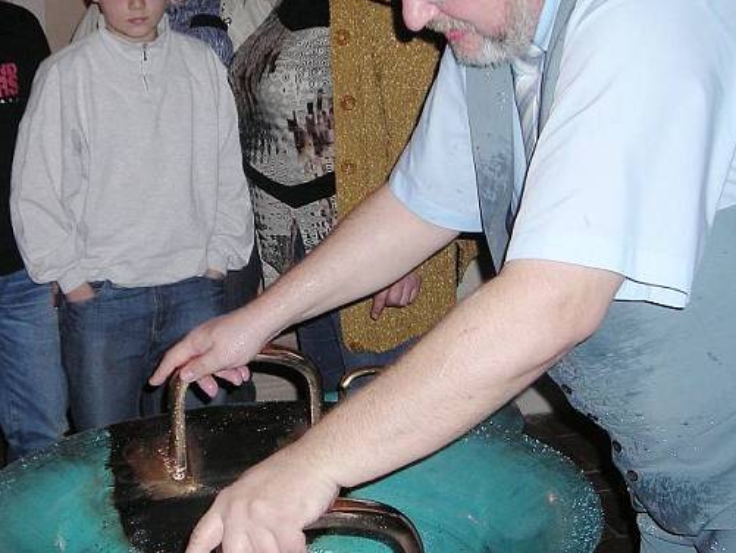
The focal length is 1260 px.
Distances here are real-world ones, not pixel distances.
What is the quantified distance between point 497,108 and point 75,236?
5.06ft

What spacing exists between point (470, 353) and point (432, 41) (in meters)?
1.83

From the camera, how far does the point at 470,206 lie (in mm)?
2063

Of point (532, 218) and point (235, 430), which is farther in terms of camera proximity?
point (235, 430)

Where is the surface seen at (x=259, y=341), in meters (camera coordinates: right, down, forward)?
(-0.17, 0.10, 1.99)

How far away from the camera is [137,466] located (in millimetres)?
2004

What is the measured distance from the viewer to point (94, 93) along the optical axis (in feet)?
10.2

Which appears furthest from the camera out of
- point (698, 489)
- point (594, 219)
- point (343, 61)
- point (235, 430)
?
point (343, 61)

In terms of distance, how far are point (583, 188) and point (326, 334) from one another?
203cm

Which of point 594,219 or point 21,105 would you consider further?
point 21,105

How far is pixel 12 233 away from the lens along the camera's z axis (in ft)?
10.4

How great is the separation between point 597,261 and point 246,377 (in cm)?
77

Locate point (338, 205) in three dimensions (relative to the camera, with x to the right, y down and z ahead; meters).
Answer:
(-0.07, -0.18, 3.18)

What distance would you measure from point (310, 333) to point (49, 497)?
157 cm

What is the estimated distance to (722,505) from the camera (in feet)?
5.82

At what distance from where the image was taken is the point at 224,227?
3276 mm

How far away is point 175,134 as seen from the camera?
10.5ft

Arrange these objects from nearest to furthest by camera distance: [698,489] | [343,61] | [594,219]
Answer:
[594,219]
[698,489]
[343,61]

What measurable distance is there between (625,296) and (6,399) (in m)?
2.16

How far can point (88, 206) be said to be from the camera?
10.2 feet

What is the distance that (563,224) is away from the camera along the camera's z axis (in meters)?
1.41

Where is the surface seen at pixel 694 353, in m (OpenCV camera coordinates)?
(0.42, 0.10, 1.67)

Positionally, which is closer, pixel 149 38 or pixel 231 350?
pixel 231 350
